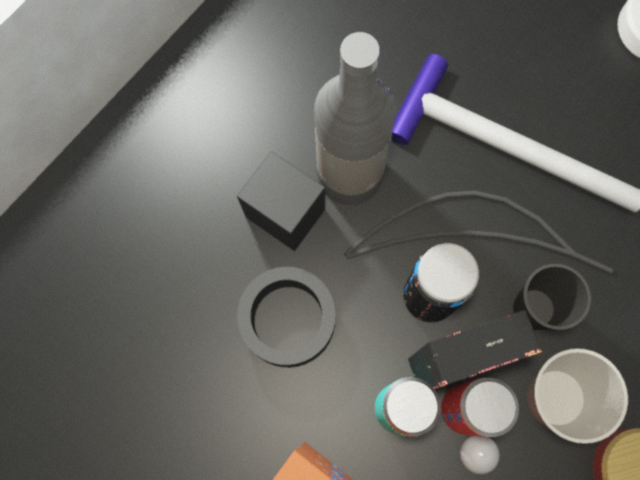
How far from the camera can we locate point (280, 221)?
77.3cm

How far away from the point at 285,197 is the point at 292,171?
2.9 cm

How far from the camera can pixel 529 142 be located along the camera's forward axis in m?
0.854

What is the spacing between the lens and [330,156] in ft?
2.386

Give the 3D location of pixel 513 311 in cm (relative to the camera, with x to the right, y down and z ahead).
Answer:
(21.6, 8.0, 83.3)

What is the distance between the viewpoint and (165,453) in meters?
0.802

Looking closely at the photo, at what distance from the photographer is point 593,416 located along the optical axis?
2.531 feet

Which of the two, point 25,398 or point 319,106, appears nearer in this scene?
point 319,106

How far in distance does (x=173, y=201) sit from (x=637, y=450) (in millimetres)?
568

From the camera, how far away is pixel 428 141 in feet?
2.893

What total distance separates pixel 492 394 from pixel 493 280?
190 millimetres

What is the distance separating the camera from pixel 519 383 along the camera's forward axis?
32.07 inches

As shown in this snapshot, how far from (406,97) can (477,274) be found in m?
0.271

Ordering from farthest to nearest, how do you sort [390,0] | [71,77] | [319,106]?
1. [390,0]
2. [71,77]
3. [319,106]

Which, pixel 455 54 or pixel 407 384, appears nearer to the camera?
pixel 407 384

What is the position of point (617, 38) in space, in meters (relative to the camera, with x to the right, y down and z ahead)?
(0.362, -0.245, 0.910)

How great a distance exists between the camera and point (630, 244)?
0.849m

